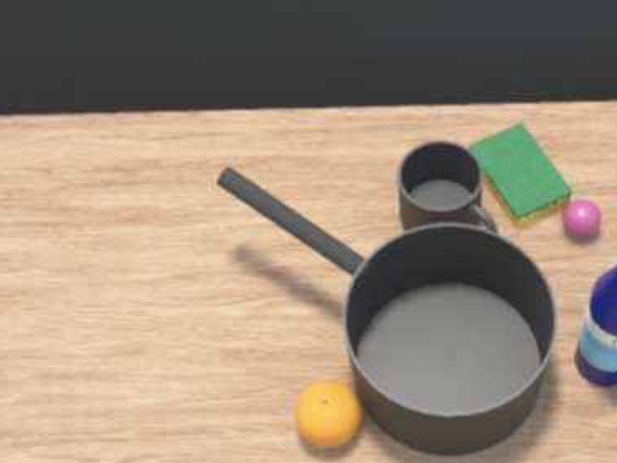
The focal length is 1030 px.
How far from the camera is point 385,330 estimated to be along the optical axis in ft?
3.51

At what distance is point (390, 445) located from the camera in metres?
1.01

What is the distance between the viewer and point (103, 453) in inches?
40.81

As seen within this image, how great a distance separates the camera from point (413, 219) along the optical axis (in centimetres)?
109.2

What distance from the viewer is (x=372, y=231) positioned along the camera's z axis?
1139 mm

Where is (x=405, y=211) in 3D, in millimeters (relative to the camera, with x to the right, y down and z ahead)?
(103, -21, 1098)

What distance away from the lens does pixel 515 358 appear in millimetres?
1037

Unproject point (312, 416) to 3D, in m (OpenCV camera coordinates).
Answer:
(0.004, 0.174, 0.974)

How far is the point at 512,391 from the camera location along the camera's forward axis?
3.343 feet

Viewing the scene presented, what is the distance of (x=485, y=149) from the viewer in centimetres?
115.0

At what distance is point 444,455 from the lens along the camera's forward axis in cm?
99.3

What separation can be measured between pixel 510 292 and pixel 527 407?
13.5 centimetres

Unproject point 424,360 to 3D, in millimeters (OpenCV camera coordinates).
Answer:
(119, 132, 1047)
